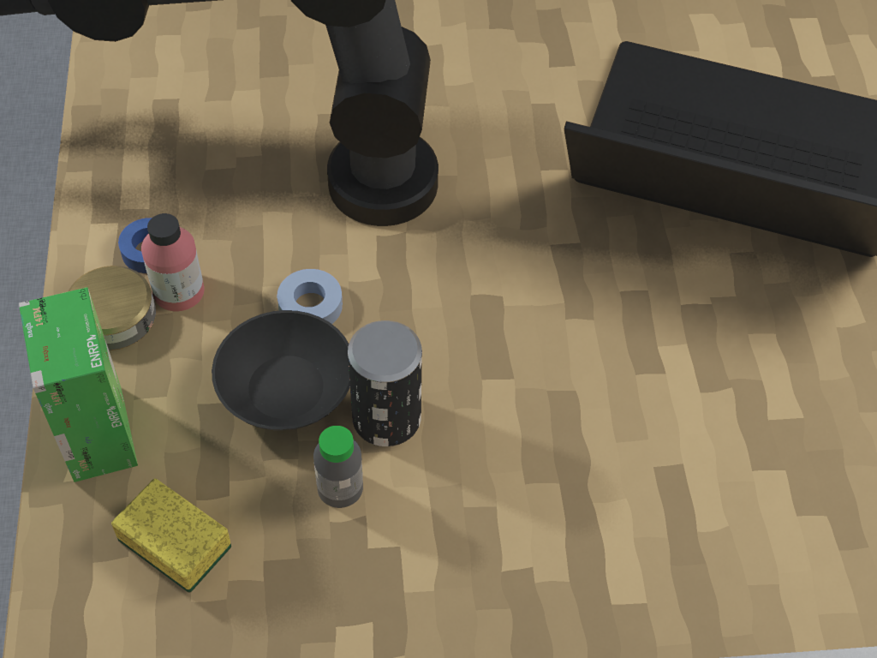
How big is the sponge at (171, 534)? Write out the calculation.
Real size ≈ 9.4 cm
Endpoints: (129, 503), (214, 566)
Size in the image = √((214 - 129)² + (566 - 503)²) = 106 px
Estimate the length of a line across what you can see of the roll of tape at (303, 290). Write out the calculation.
Real size ≈ 6.6 cm
Endpoints: (280, 284), (342, 301)
Size in the image = √((342 - 280)² + (301 - 284)²) = 64 px
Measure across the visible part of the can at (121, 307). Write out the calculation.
Real size ≈ 8.6 cm
Endpoints: (95, 268), (142, 337)
Size in the image = √((142 - 95)² + (337 - 268)²) = 83 px
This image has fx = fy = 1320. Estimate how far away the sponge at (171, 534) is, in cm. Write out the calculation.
Distance = focal length · real size / size in the image = 1320 · 9.4 / 106 = 117.1 cm
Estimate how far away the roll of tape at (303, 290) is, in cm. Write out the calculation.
Distance = focal length · real size / size in the image = 1320 · 6.6 / 64 = 136.1 cm
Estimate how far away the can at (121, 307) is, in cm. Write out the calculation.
Distance = focal length · real size / size in the image = 1320 · 8.6 / 83 = 136.8 cm
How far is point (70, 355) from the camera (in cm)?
110.8
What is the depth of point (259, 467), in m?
1.238
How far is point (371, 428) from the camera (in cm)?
122.6
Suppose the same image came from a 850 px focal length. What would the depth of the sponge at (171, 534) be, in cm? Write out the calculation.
Distance = focal length · real size / size in the image = 850 · 9.4 / 106 = 75.4 cm
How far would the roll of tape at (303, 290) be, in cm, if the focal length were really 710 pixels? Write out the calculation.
Distance = focal length · real size / size in the image = 710 · 6.6 / 64 = 73.2 cm
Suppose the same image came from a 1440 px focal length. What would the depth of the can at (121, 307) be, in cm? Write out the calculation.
Distance = focal length · real size / size in the image = 1440 · 8.6 / 83 = 149.2 cm
